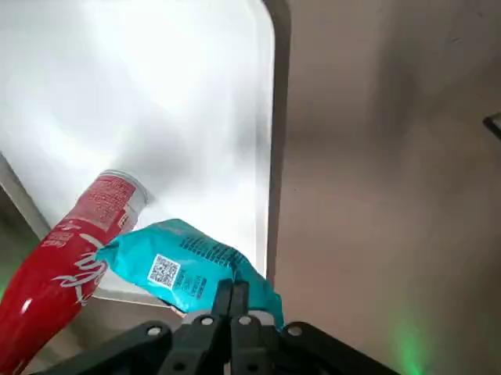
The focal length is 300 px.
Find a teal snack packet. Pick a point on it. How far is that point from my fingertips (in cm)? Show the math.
Where the fingertips would meet: at (235, 294), depth ≈ 15.6 cm
Teal snack packet: at (167, 258), depth ≈ 15.8 cm
Forward = object depth − fingertip depth = 15.8 − 15.6 = 0.2 cm
Right of the fingertips ≈ -3.5 cm
Down from the fingertips ≈ -1.8 cm
Total distance = √(forward² + right² + down²) = √(0.2² + (-3.5)² + (-1.8)²) = 3.9 cm
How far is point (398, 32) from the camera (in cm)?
18.0
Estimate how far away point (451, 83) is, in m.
0.194
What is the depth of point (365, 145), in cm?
23.3
